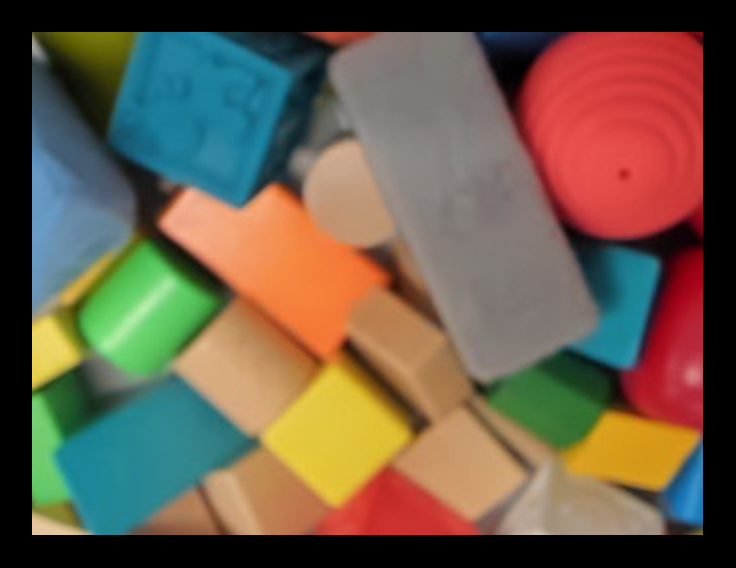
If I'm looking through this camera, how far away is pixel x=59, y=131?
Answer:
13.6 inches, roughly.
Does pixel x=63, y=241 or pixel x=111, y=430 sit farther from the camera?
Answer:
It's pixel x=111, y=430.
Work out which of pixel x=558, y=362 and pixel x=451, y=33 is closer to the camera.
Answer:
Pixel x=451, y=33, I think.
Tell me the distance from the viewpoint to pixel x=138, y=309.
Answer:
Estimated at 16.2 inches.
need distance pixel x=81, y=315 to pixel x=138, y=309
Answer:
Somewhere around 1.0 inches.
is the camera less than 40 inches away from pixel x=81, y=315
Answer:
Yes
